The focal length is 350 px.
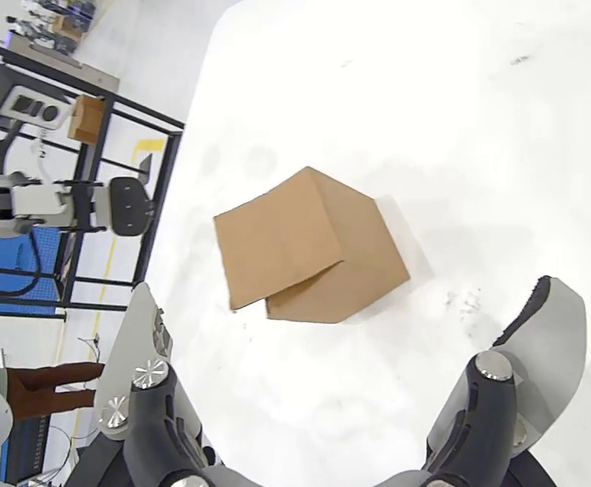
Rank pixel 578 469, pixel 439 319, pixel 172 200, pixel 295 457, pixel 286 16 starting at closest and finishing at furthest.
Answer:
pixel 578 469
pixel 439 319
pixel 295 457
pixel 286 16
pixel 172 200

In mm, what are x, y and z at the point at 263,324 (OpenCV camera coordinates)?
(-39, 91, 389)

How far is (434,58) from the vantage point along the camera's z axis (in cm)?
27.6

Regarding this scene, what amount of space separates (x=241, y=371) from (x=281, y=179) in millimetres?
228

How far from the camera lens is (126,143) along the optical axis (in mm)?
3557

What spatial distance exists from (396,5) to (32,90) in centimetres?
32.9

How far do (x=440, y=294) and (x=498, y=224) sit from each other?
0.061 metres

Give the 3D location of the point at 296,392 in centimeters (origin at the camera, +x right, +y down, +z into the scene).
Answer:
(-0.3, 14.5, 32.9)

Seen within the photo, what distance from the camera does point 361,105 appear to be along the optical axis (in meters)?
0.334

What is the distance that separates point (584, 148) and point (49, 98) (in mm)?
423

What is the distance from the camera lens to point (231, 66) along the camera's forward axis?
57.5cm

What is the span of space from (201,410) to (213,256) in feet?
0.678

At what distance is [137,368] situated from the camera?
9.4 cm

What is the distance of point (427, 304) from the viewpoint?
0.793 feet

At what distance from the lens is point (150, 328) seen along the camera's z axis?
10.5cm

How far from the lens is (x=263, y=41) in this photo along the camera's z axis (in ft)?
1.667

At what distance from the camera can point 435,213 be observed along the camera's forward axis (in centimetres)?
25.0

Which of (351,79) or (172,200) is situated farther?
(172,200)

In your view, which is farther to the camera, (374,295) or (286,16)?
(286,16)

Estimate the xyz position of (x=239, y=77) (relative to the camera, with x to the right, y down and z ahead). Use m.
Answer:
(-0.087, -0.248, 0.546)

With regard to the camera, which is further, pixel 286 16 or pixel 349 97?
pixel 286 16

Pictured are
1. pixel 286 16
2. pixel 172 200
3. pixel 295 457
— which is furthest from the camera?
pixel 172 200

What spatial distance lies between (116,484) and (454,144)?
265 mm
